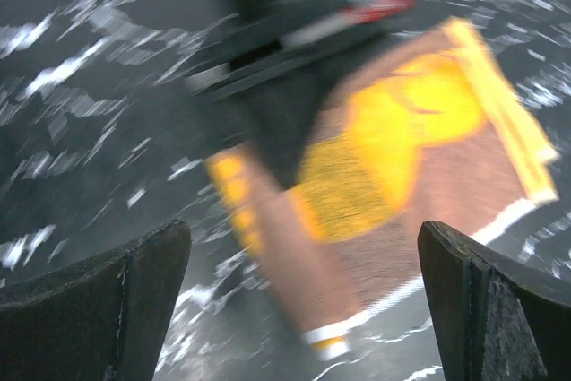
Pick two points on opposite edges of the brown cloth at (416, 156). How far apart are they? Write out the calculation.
Real size ≈ 21.7 cm
Opposite edges: (256, 259), (514, 94)
Apparent size = √((514 − 256)² + (259 − 94)²) = 306 px
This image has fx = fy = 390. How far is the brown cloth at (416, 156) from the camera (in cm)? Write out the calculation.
Depth = focal length × real size / apparent size = 390 × 21.7 / 306 = 27.7 cm
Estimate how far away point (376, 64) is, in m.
0.275
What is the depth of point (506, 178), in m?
0.276
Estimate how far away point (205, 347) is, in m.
0.234
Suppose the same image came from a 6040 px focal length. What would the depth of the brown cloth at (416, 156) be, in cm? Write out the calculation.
Depth = focal length × real size / apparent size = 6040 × 21.7 / 306 = 428.3 cm
